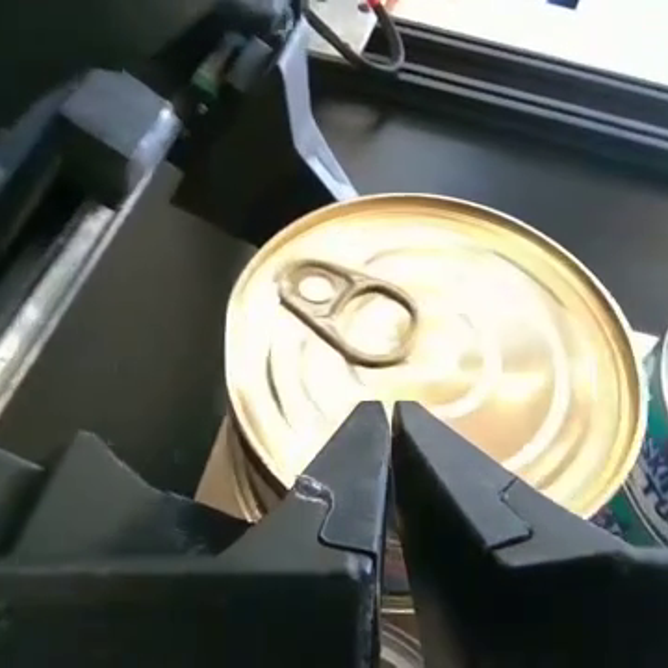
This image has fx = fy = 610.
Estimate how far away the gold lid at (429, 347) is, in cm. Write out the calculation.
Real size ≈ 8.5 cm
Endpoints: (228, 327), (637, 368)
Size in the image = sqrt((637 - 228)^2 + (368 - 327)^2) = 411 px
Distance = focal length * real size / size in the image = 610 * 8.5 / 411 = 12.6 cm
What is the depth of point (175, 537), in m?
0.093
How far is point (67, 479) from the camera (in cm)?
8.0
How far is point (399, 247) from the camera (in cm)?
14.1
